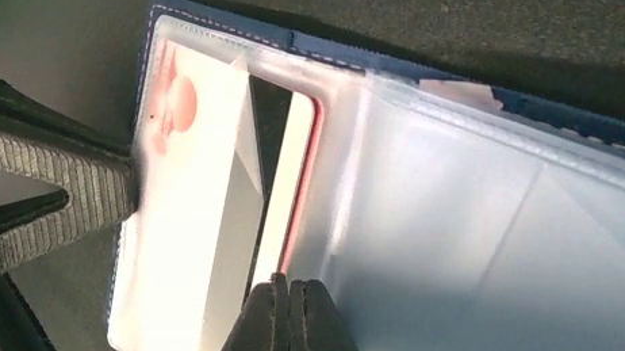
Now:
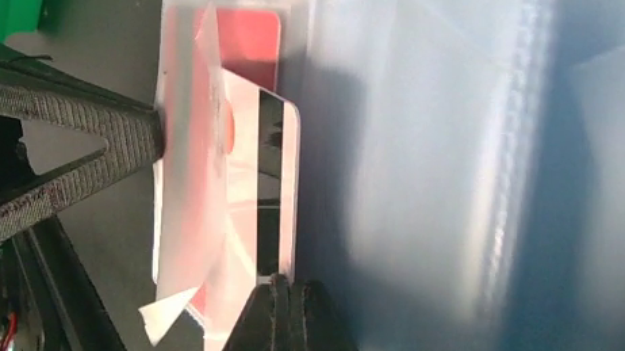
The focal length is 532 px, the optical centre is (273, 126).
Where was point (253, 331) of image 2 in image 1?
on the gripper
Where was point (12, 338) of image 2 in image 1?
out of view
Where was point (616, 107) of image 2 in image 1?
out of view
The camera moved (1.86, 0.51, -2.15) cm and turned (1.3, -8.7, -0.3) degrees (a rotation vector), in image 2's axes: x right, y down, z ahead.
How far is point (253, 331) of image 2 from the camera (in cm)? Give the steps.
In image 1: it moves with the camera, so can't triangulate
Depth ≈ 7.3 cm
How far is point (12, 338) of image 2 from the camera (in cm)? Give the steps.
In image 1: out of view, so can't triangulate
Depth ≈ 34.4 cm
